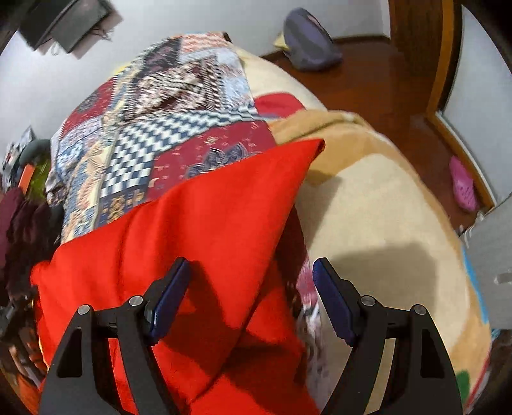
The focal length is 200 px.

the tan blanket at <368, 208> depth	12.9 cm
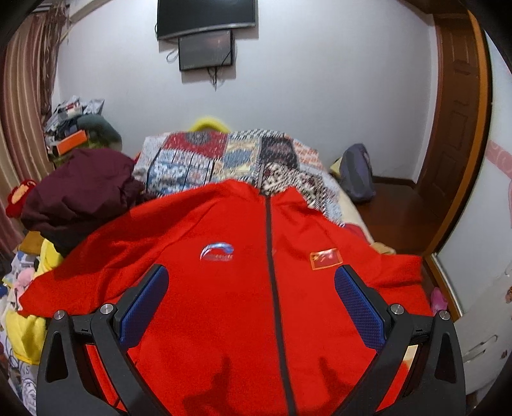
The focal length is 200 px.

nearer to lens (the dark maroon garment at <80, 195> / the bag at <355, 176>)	The dark maroon garment
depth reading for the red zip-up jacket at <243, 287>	28.4 cm
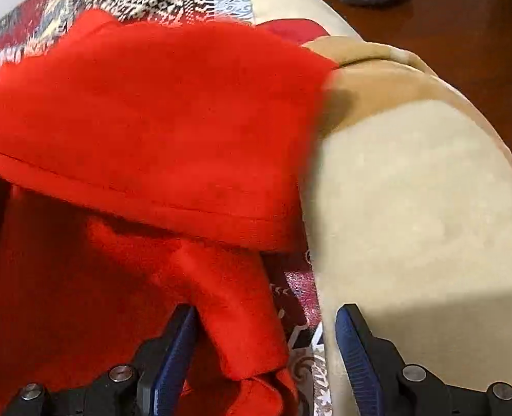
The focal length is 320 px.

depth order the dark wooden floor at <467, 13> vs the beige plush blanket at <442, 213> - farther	The dark wooden floor
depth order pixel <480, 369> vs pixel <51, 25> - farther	Pixel <51, 25>
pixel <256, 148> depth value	12.7 cm
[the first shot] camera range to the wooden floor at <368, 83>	78.8 cm
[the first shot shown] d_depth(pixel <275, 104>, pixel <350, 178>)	13.7 cm
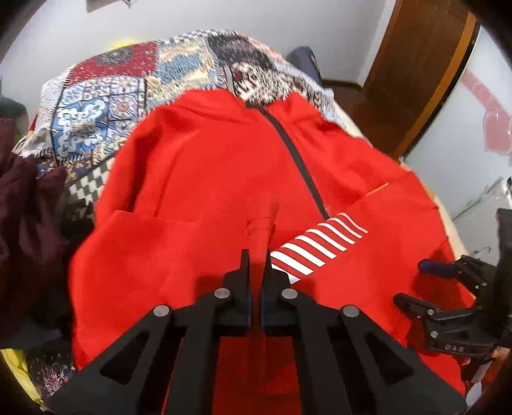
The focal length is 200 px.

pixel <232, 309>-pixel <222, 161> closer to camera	Pixel <232, 309>
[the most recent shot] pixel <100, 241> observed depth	11.2 cm
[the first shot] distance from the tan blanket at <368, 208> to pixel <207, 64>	42.3 cm
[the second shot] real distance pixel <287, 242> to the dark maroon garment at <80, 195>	40.3 cm
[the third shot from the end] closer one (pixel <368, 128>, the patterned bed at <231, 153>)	The patterned bed at <231, 153>
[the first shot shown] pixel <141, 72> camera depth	36.0 cm
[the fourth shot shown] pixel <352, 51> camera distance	121.4 cm
